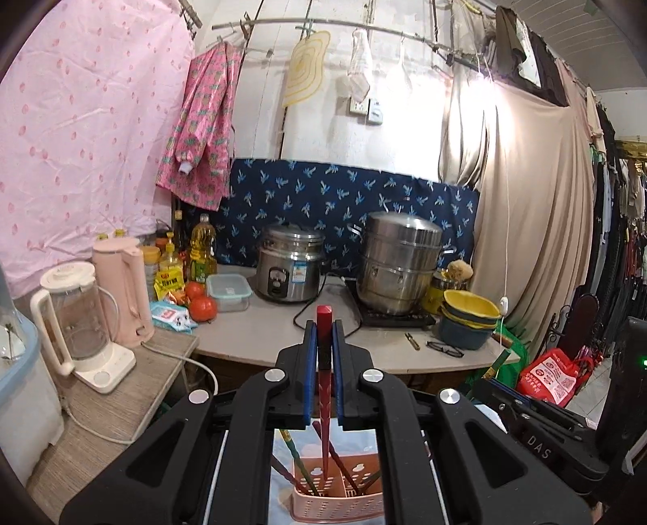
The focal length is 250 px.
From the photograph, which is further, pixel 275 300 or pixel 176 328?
pixel 275 300

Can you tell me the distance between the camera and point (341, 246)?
1.15 m

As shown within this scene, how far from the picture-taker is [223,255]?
3.820 ft

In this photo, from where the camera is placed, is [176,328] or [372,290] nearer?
[176,328]

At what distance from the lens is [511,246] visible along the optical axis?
953mm

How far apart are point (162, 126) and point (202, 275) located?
63.7 cm

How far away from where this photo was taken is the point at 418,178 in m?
1.04

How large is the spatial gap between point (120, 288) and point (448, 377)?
1.07 meters

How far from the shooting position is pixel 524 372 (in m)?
0.75

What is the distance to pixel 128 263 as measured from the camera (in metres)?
0.40

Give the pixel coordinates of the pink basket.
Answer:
(338, 499)

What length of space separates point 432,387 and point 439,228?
591mm

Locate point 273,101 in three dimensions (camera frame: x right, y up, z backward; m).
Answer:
(-0.248, 0.782, -1.016)

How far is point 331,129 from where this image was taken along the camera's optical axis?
3.529ft

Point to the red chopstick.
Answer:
(324, 404)

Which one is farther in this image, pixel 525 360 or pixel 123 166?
pixel 525 360

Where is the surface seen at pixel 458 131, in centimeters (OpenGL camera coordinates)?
(67.4, 65.4, -98.7)

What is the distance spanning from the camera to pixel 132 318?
1.430 feet

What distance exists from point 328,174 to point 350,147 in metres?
0.22
